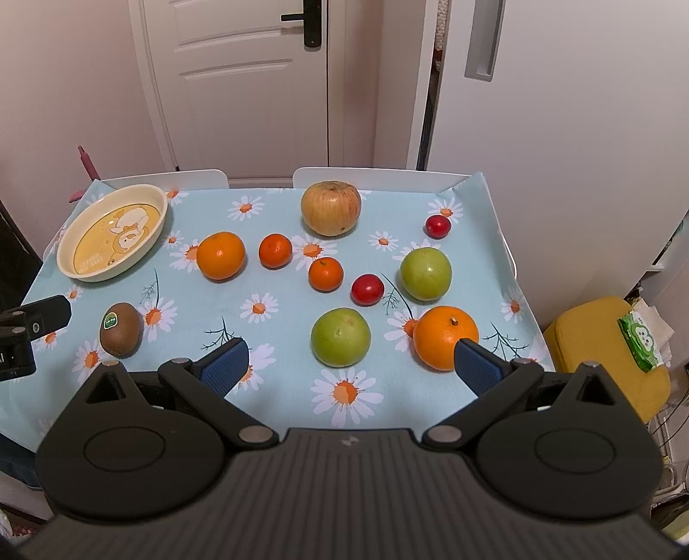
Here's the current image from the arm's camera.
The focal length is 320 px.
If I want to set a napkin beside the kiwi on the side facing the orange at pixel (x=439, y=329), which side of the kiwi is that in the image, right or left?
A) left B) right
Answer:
B
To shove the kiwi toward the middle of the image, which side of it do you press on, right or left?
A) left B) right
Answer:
A
